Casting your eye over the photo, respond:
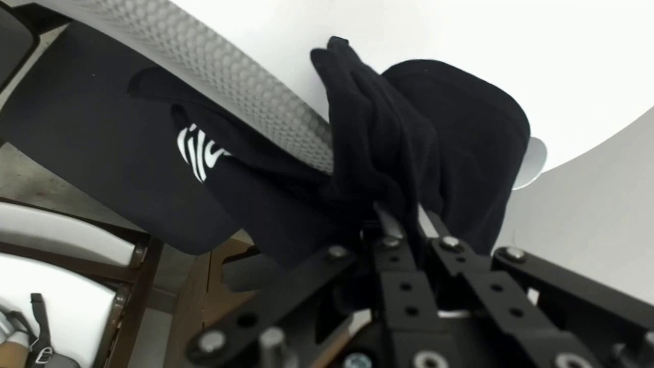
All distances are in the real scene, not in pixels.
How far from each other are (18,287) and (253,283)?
47.2 centimetres

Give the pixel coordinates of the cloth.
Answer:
(388, 138)

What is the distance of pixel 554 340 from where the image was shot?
0.256 feet

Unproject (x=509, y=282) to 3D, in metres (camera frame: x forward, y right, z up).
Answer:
(0.101, 0.049, -0.026)

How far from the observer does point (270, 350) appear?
85mm

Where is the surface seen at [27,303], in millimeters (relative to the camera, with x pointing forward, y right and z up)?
(777, -625, -245)

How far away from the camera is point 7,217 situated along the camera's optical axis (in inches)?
32.42

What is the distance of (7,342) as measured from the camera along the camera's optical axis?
0.779 m

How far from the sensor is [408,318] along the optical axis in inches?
3.39

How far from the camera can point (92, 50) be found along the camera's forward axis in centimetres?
67.8

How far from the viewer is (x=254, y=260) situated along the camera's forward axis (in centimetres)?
73.6

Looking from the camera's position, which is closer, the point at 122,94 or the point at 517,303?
the point at 517,303

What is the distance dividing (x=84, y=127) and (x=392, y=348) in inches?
32.95

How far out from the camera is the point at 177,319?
129.5 centimetres

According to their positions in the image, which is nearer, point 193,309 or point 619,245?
point 619,245

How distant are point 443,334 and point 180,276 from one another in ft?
4.922

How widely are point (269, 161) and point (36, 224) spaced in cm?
90.7

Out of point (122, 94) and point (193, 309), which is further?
point (193, 309)
